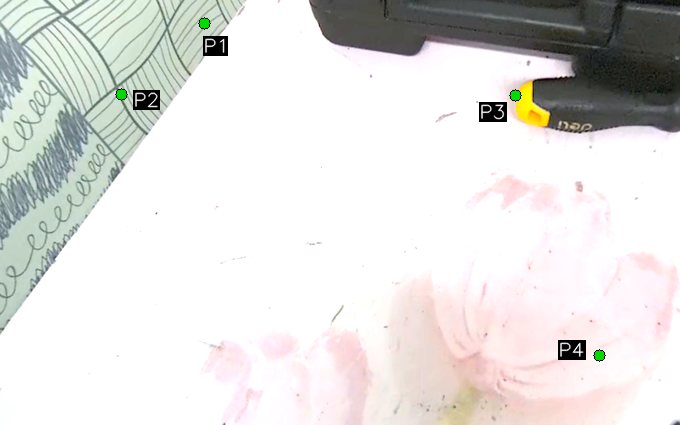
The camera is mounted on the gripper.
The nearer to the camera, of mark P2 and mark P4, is mark P4.
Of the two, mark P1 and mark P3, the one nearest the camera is mark P3.
